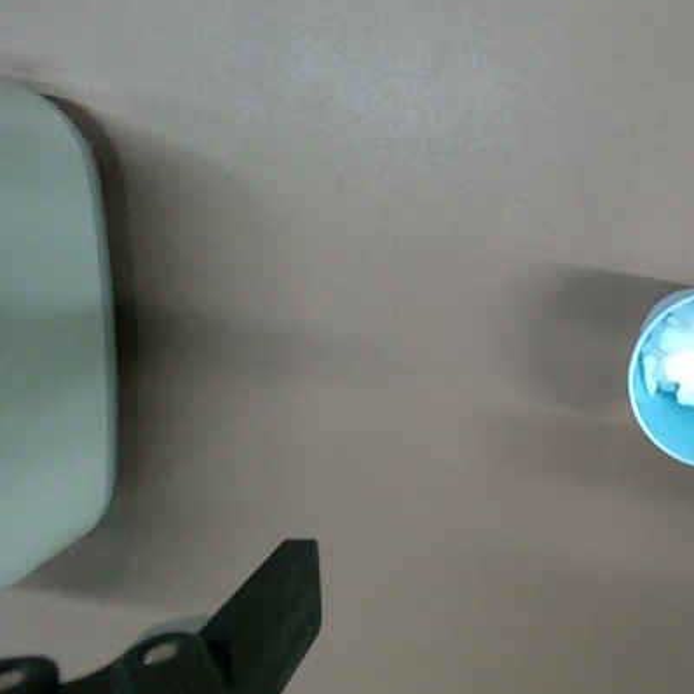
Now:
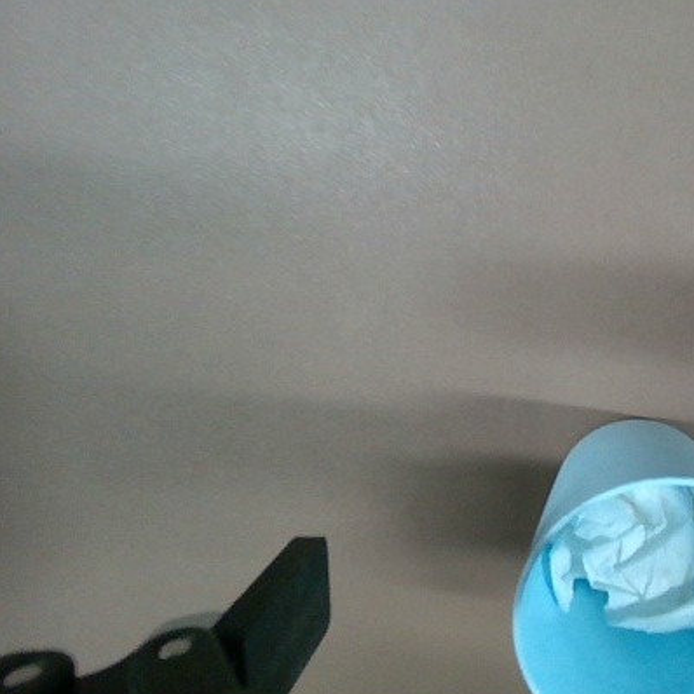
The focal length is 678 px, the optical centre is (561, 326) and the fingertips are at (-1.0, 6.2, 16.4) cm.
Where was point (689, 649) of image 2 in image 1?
out of view
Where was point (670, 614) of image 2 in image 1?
out of view
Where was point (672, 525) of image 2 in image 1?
out of view
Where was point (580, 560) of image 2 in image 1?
[662, 362]
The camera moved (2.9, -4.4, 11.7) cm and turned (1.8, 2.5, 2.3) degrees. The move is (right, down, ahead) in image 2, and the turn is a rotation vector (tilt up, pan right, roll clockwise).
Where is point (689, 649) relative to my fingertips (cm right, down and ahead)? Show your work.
Same point in image 1: out of view, so can't triangulate
Depth by eye ~ 20.3 cm
Right of the camera = (x - centre x) * depth / focal length = (689 - 561) * 20.3 / 678 = 3.8 cm
Down from the camera = (y - centre y) * depth / focal length = (649 - 326) * 20.3 / 678 = 9.7 cm
Offset = (right, down, depth) - fingertips = (3.8, 9.7, 20.3) - (-1.0, 6.2, 16.4) = (4.8, 3.5, 3.9) cm
Would closing now pinch that exact spot? no
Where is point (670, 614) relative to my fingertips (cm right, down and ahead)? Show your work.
Same point in image 1: out of view, so can't triangulate
Depth by eye ~ 20.5 cm
Right of the camera = (x - centre x) * depth / focal length = (670 - 561) * 20.5 / 678 = 3.3 cm
Down from the camera = (y - centre y) * depth / focal length = (614 - 326) * 20.5 / 678 = 8.7 cm
Offset = (right, down, depth) - fingertips = (3.3, 8.7, 20.5) - (-1.0, 6.2, 16.4) = (4.3, 2.5, 4.1) cm
Would closing now pinch that exact spot? no
